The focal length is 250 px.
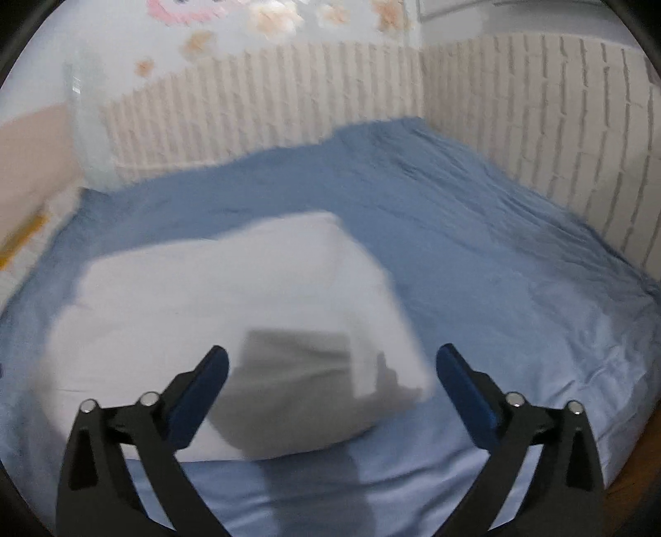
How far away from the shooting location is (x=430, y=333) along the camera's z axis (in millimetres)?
354

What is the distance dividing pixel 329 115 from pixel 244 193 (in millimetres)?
662

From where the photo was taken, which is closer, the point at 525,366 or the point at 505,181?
the point at 525,366

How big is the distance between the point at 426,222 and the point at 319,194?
0.317m

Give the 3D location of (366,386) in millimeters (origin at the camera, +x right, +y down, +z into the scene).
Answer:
(27, 87, 172)

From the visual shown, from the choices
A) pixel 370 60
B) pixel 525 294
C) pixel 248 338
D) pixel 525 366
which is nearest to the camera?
pixel 248 338

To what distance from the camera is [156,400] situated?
0.184 feet

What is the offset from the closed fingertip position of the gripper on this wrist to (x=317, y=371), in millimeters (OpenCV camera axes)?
(-10, 40, 50)

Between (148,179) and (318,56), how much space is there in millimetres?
1060

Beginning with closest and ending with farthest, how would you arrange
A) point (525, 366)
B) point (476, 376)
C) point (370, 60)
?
point (476, 376)
point (525, 366)
point (370, 60)

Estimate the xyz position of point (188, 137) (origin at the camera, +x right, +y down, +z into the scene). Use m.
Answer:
(-0.736, -0.690, 1.017)

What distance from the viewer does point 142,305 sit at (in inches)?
8.81

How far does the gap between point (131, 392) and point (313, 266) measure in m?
0.225

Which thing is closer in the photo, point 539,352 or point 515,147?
point 539,352

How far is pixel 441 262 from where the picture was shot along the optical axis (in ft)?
1.548

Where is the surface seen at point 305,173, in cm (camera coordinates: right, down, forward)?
(-8.9, -34.8, 84.9)

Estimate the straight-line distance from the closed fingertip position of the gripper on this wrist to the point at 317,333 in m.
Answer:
0.073

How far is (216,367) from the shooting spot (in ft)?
0.296

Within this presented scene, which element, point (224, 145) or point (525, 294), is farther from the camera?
point (224, 145)

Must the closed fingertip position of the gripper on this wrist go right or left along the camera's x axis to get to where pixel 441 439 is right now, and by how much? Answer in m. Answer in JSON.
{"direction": "right", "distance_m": 0.132}

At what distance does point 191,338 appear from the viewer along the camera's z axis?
196 mm

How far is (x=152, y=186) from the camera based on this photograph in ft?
3.135

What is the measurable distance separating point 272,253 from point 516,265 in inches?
19.61

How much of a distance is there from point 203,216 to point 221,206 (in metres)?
0.069

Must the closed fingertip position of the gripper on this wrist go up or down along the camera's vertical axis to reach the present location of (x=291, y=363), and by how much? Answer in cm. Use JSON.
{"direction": "down", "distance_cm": 3.5}

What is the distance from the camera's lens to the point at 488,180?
0.694 metres

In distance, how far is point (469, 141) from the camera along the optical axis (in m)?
0.875
